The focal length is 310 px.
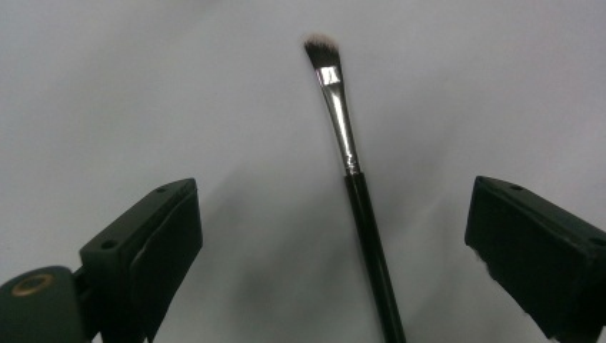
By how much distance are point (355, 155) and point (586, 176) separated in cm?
9.0

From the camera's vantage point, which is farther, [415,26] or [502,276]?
[415,26]

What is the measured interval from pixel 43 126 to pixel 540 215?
158 millimetres

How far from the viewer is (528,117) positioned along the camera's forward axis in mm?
119

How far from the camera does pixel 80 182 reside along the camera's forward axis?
0.114 m

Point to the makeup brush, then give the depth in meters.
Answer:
(350, 163), 0.116 meters

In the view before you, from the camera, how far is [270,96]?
11.6cm

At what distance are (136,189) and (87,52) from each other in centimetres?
5.5

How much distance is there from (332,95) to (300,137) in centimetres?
2.0

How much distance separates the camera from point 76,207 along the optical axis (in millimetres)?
114

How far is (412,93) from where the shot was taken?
0.386 ft

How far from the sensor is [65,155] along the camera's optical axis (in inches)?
4.49

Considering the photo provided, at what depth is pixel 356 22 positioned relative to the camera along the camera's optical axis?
0.118 m

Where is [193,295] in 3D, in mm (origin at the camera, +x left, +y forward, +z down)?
(41, 114, 46)

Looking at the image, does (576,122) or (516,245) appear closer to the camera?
(516,245)

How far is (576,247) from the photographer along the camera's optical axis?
2.35 inches

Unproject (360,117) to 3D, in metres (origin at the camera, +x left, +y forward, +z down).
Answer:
(-0.022, 0.117, -0.020)
